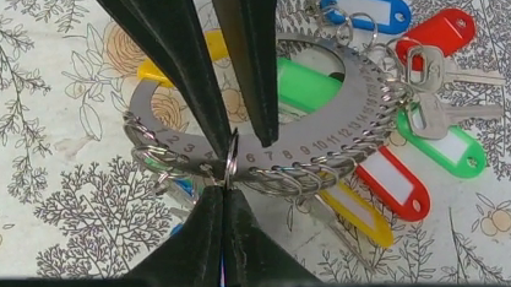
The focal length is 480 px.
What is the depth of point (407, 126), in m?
0.232
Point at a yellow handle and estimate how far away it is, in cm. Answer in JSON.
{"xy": [346, 202], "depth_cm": 21.1}
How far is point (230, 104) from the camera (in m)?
0.234
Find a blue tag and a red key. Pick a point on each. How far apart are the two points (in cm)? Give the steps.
Blue tag: at (389, 10), depth ~ 24.7 cm
Red key: at (449, 31), depth ~ 24.3 cm
Offset across the image ~ 3.2 cm
Depth offset = 24.7 - 24.3 = 0.4 cm
Straight-line distance = sqrt(offset across the image**2 + depth offset**2) = sqrt(3.2**2 + 0.4**2) = 3.2 cm
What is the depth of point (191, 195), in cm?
21.8
